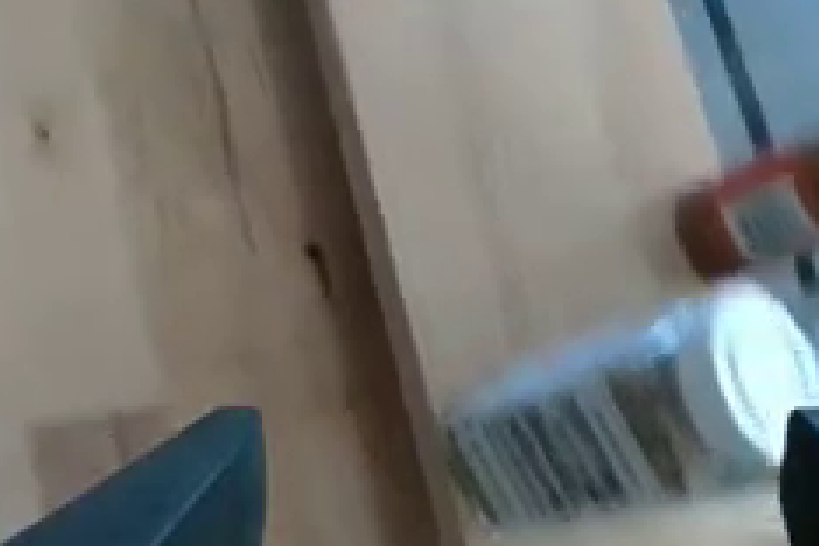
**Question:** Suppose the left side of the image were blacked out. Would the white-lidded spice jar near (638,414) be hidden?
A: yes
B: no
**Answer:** B

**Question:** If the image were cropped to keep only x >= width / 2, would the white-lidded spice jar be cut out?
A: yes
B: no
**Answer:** B

